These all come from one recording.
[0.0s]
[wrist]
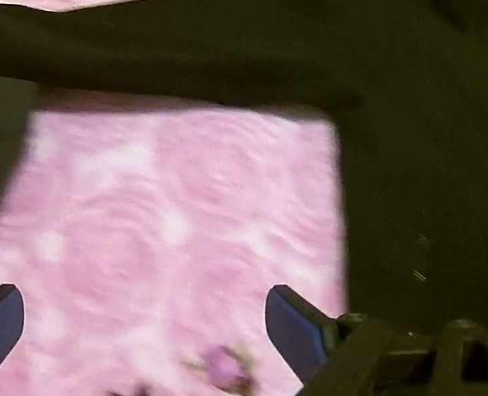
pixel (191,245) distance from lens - 40 centimetres
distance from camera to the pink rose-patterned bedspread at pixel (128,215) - 40 centimetres
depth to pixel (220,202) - 43 centimetres
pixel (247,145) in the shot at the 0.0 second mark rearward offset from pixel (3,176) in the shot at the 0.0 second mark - 9 centimetres
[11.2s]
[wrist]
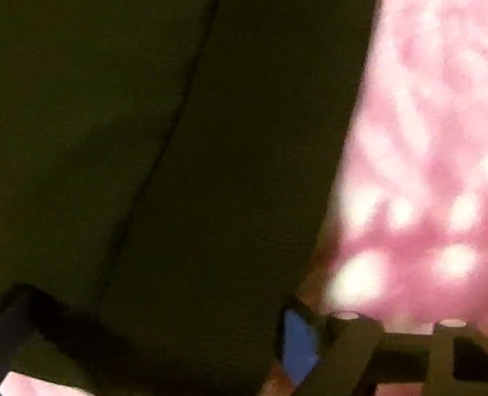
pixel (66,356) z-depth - 15 centimetres
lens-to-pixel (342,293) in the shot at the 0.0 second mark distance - 41 centimetres
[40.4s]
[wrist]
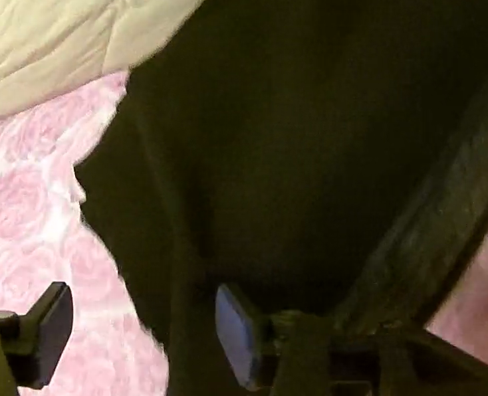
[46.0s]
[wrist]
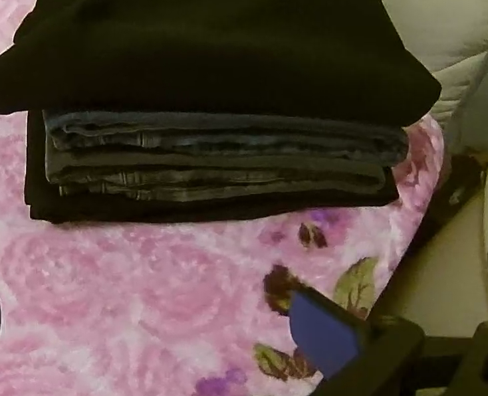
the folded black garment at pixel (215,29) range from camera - 36 centimetres
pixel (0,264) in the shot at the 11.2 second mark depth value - 17 centimetres
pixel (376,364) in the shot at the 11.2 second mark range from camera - 9 centimetres
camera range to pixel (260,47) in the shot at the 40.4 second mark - 30 centimetres
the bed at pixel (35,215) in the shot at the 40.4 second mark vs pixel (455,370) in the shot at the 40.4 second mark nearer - pixel (455,370) in the shot at the 40.4 second mark
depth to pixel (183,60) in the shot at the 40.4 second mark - 32 centimetres
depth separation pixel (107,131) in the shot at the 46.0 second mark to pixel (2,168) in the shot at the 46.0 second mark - 9 centimetres
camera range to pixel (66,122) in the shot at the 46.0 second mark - 32 centimetres
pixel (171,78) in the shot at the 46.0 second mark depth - 33 centimetres
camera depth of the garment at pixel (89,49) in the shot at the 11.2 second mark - 16 centimetres
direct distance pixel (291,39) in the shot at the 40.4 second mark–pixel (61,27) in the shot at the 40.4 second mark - 29 centimetres
